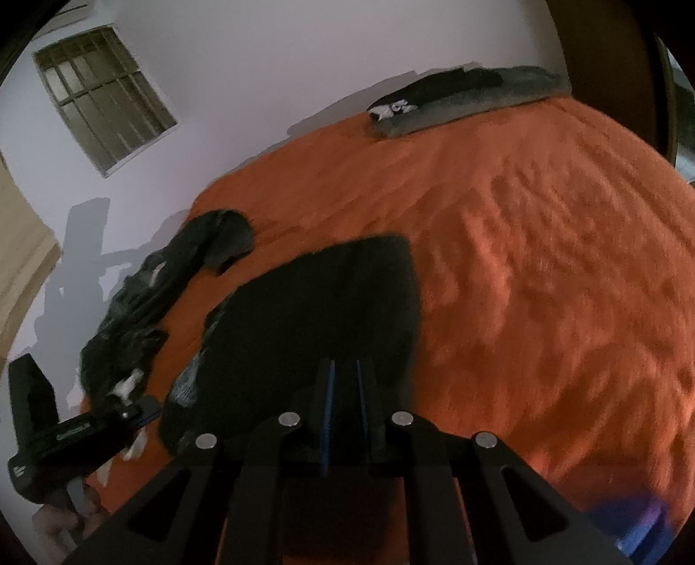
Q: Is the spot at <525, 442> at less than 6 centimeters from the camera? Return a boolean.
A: False
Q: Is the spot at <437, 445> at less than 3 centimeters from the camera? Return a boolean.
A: False
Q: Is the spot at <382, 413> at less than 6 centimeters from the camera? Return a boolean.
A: False
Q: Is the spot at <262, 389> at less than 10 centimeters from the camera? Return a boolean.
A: False
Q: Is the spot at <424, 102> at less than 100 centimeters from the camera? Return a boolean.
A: True
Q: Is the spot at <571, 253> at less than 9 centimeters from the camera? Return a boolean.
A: False
